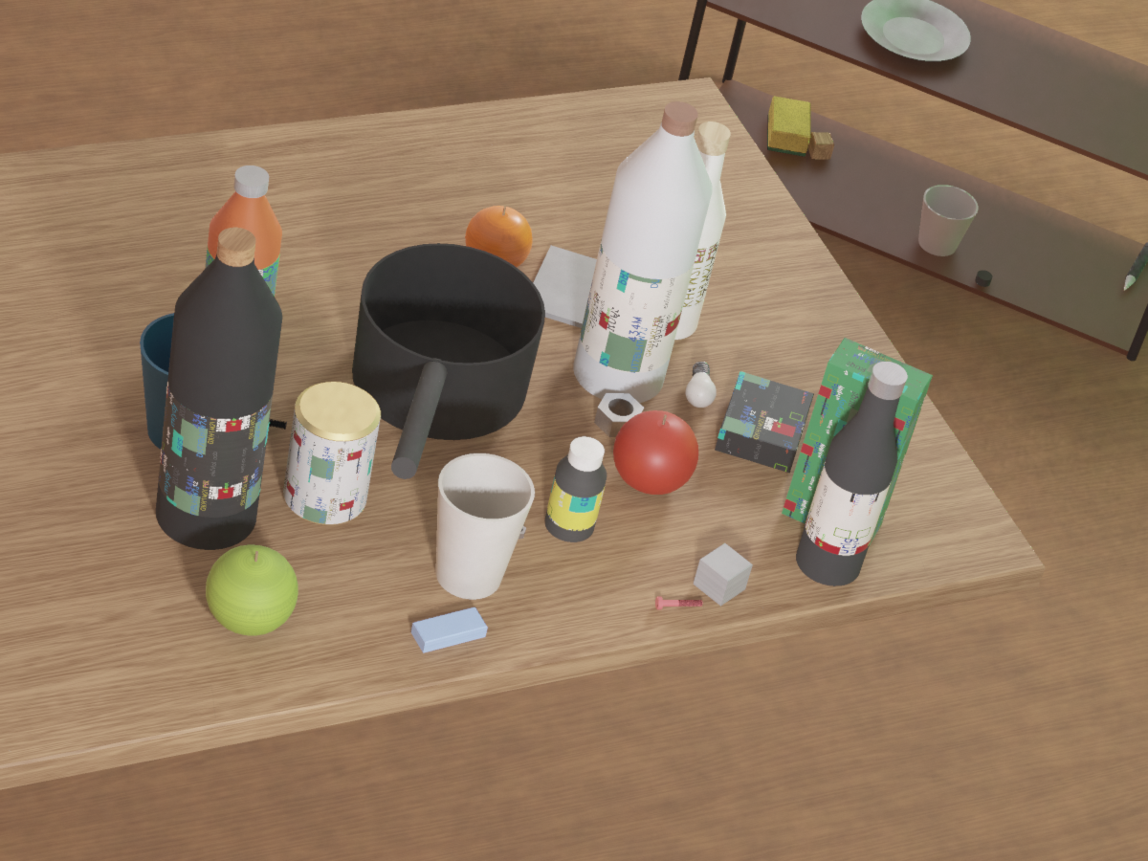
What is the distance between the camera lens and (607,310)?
2.587m

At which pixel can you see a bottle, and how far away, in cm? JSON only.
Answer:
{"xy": [577, 492], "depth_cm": 246.2}

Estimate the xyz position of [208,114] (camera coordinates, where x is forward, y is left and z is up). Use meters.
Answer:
(4.375, 0.569, 0.492)

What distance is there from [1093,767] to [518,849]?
0.795 m

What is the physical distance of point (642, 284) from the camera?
8.371 ft

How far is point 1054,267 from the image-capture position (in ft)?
14.560

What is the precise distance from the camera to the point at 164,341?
2488 mm

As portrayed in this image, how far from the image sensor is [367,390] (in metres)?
2.578

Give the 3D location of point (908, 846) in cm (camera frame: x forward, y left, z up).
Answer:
(352.2, -41.9, -52.1)

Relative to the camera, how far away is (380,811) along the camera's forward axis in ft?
11.223

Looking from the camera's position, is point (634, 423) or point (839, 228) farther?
point (839, 228)

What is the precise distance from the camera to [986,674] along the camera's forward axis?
3766mm

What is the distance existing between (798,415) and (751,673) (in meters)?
1.110

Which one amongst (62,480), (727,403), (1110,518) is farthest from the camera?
(1110,518)

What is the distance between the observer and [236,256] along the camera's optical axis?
2.238 meters

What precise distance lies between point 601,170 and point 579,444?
0.533 meters

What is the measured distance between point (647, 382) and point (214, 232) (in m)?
0.432

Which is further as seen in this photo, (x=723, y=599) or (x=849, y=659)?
(x=849, y=659)
